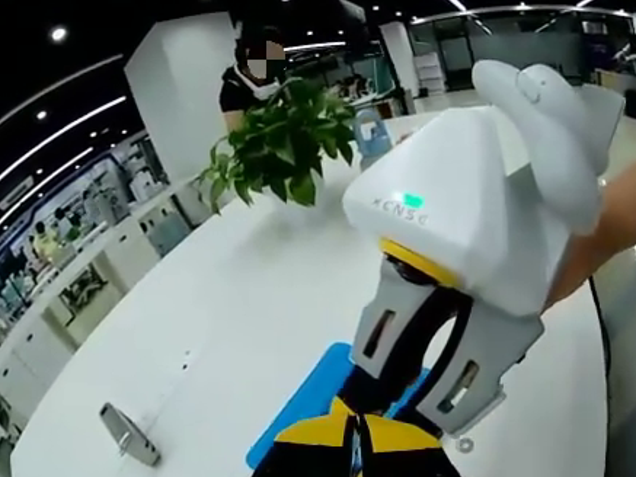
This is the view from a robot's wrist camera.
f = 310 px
Could you figure out which of the spot at pixel (x=176, y=57) and the potted plant at (x=283, y=143) is farther away?
=> That would be the spot at pixel (x=176, y=57).
Who's closer to the camera, the spot at pixel (x=239, y=202) or the spot at pixel (x=106, y=159)?
=> It looks like the spot at pixel (x=239, y=202) is nearer.
Depth of the spot at pixel (x=447, y=131) from the viewer?
=> The spot at pixel (x=447, y=131) sits about 7.6 centimetres away.
Need to know the nearer one: the spot at pixel (x=205, y=396) or the spot at pixel (x=156, y=69).
=> The spot at pixel (x=205, y=396) is closer to the camera.
